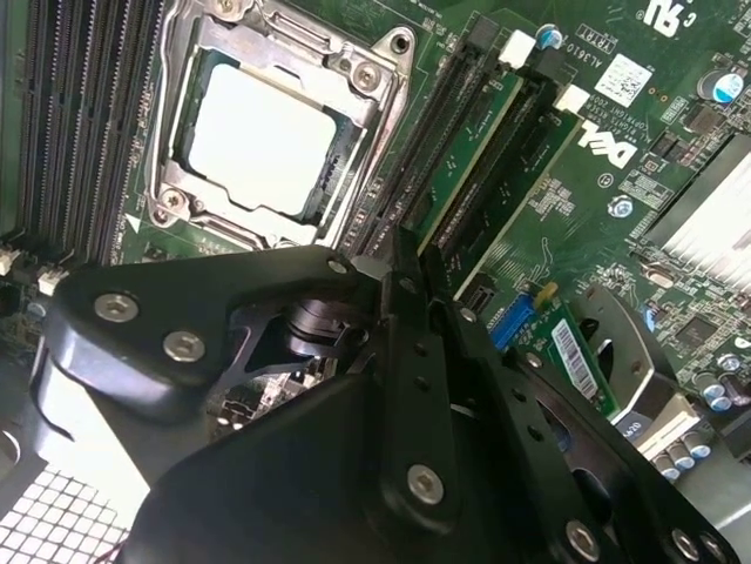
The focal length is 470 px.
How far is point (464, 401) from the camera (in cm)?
10.2
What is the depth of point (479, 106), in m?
0.148
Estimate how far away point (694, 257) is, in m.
0.155
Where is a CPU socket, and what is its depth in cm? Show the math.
Pixel: (279, 111)
Endpoints: (158, 108), (386, 144)
Apparent size = √((386 − 158)² + (144 − 108)²) = 231 px
Real size ≈ 7.8 cm
Depth = focal length × real size ÷ apparent size = 470 × 7.8 ÷ 231 = 15.9 cm
